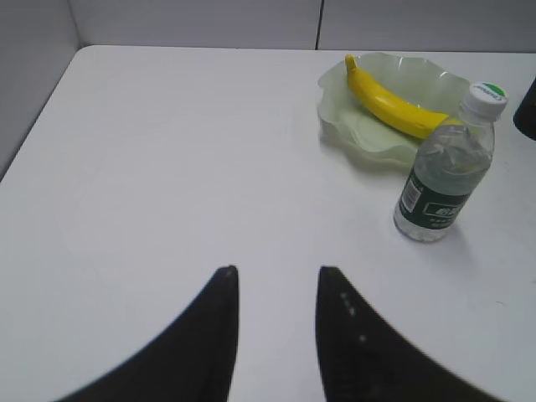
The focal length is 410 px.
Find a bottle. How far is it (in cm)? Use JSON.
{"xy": [453, 159], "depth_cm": 35.5}
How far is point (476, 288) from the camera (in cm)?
39.6
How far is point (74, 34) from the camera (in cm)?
66.6
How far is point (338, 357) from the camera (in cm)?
8.8
